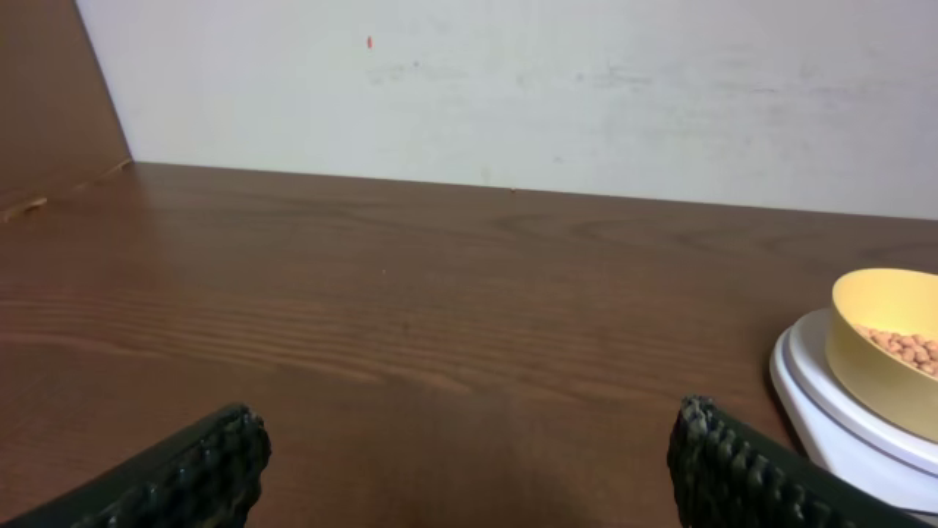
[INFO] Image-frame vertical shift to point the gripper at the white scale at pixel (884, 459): down
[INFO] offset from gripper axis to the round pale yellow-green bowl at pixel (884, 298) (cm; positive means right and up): 26.9, -8.3
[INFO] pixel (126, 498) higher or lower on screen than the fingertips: lower
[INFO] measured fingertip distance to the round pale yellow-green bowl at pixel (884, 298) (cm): 34.4
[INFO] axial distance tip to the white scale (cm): 11.4
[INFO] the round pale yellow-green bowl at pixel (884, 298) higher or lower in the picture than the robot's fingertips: higher
